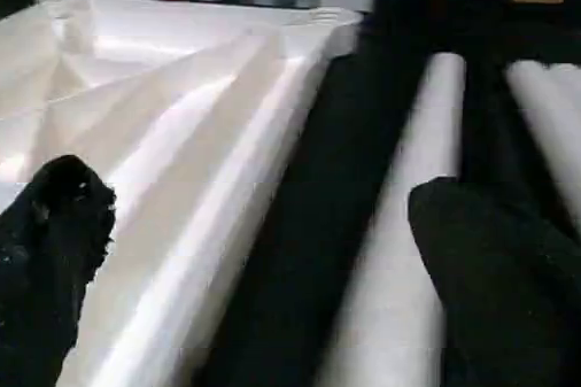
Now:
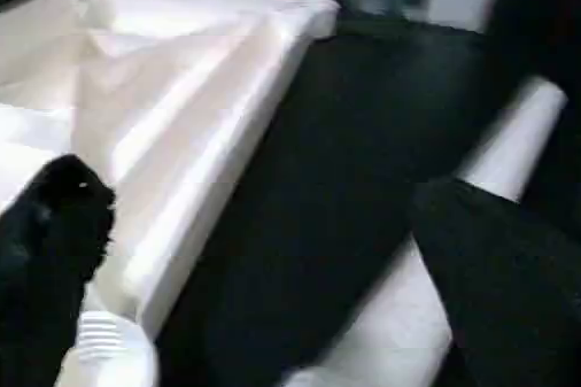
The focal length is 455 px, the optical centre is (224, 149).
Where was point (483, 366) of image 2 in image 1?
on the gripper
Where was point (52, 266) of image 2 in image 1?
on the gripper
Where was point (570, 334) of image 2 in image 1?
on the gripper
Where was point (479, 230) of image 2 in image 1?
on the gripper
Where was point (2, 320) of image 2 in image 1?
on the gripper
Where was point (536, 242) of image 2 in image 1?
on the gripper
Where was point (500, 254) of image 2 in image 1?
on the gripper
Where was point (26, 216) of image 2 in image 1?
on the gripper
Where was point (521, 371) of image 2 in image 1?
on the gripper
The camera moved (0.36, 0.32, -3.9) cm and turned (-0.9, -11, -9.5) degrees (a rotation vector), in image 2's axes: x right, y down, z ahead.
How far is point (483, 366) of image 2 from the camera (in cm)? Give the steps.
Match in image 1: it moves with the camera, so can't triangulate
Estimated depth ≈ 7.1 cm
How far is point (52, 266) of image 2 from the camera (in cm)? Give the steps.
Match in image 1: it moves with the camera, so can't triangulate
Estimated depth ≈ 7.4 cm
